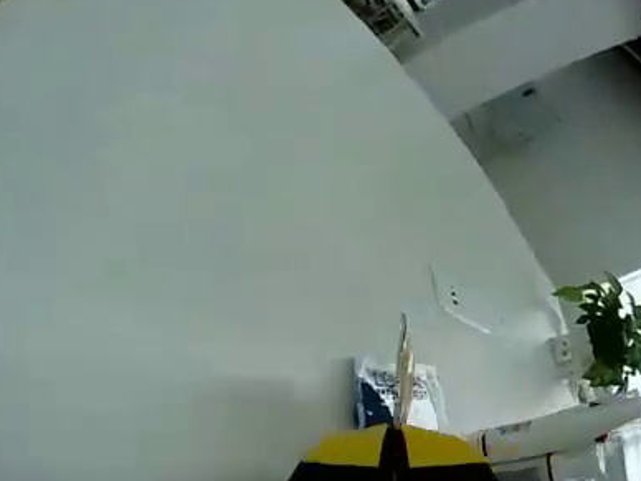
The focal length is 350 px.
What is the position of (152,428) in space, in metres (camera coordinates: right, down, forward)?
(-0.068, 0.068, 0.108)

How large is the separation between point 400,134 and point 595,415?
425 mm

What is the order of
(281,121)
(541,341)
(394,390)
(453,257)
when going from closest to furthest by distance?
1. (394,390)
2. (281,121)
3. (453,257)
4. (541,341)

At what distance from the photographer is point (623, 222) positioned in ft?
6.000

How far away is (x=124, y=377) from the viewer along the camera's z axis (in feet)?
0.364

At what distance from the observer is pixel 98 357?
0.349 ft

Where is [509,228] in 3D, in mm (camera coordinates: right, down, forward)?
(573, -43, 957)

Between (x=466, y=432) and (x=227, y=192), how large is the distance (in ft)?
0.951

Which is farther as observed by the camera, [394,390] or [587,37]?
[587,37]

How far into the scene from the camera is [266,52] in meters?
0.291

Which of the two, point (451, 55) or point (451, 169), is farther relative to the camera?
point (451, 55)

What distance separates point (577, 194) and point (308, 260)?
2.788 metres

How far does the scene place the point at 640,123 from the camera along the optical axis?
6.211 ft

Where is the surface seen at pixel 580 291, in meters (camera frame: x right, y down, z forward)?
(0.821, 0.154, 0.880)

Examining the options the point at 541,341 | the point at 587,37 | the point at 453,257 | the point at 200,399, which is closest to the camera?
the point at 200,399

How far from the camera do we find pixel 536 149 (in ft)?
8.306

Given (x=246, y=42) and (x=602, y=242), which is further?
(x=602, y=242)

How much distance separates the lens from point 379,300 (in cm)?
26.1

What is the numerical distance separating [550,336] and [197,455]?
113.8cm

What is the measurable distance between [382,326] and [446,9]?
9.018 ft

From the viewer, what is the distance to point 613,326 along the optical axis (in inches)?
28.48

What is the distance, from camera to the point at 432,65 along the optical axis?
218.1 centimetres

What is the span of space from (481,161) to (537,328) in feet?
8.173
